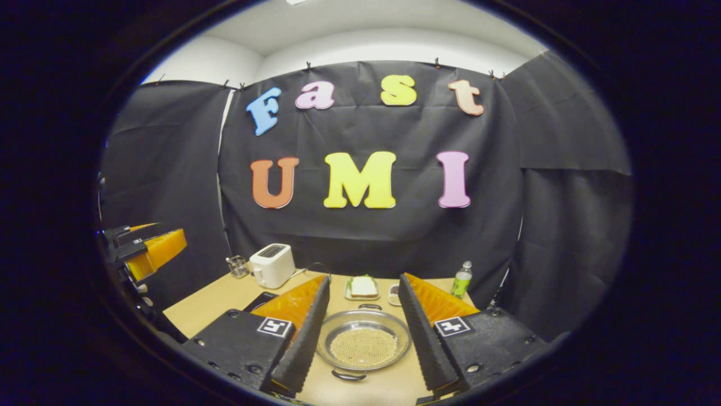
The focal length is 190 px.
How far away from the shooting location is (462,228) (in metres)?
0.822

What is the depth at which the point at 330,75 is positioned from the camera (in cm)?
84.8

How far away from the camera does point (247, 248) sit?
0.950m

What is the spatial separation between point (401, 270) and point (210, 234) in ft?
3.503

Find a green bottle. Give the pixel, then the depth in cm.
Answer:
(461, 279), 51.9 cm

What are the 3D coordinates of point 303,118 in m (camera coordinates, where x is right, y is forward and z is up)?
(-0.322, 0.863, 0.561)

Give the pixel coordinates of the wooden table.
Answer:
(214, 304)

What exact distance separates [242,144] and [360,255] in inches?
38.65

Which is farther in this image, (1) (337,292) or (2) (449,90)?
(2) (449,90)

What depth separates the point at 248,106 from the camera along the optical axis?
796 mm

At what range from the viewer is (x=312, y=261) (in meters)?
0.938

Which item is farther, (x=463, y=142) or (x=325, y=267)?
(x=325, y=267)

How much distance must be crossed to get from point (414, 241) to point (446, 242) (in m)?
0.172

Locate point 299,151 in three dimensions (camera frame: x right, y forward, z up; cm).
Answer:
(-32.5, 86.6, 33.1)

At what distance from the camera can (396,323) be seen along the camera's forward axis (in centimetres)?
47.5

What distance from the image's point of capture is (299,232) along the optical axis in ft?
2.990

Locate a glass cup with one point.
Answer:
[237, 266]

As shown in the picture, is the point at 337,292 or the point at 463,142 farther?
the point at 463,142

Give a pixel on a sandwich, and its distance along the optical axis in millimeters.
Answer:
[363, 287], 670 millimeters

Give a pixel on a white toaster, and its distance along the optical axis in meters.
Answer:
[272, 264], 0.639 meters

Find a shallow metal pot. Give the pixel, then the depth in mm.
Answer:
[363, 341], 404 mm

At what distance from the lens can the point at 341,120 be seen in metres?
0.870

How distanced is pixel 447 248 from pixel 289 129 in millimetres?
1116
